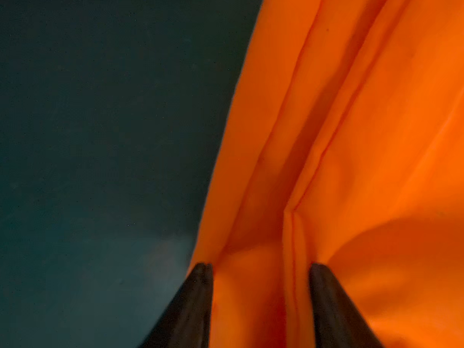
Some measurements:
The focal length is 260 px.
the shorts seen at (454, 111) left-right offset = 7.0 cm right
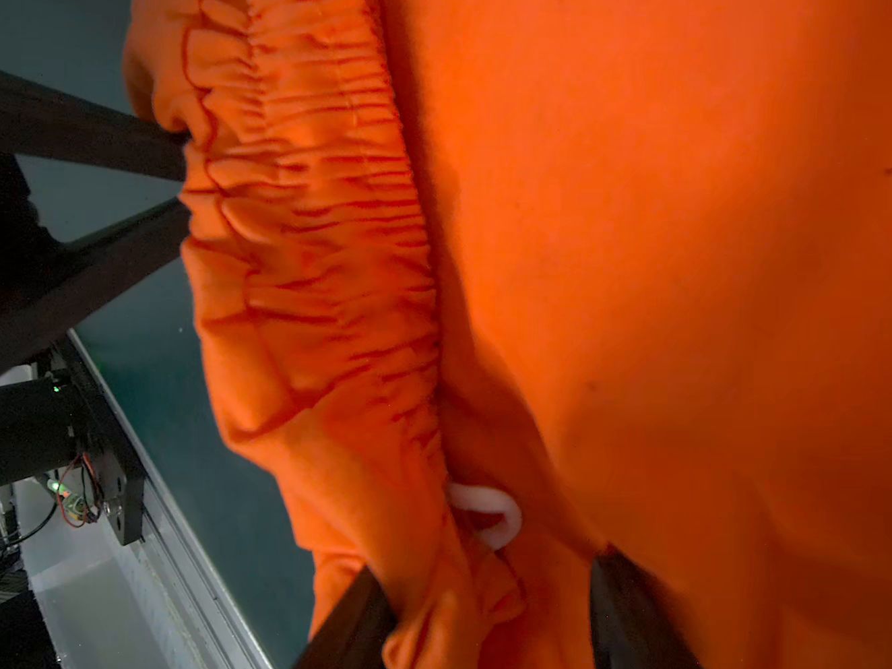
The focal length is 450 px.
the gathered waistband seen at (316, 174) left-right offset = 3.5 cm left
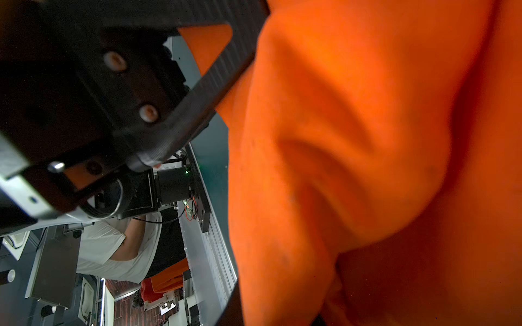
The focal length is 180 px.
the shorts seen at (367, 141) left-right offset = 2.6 cm right
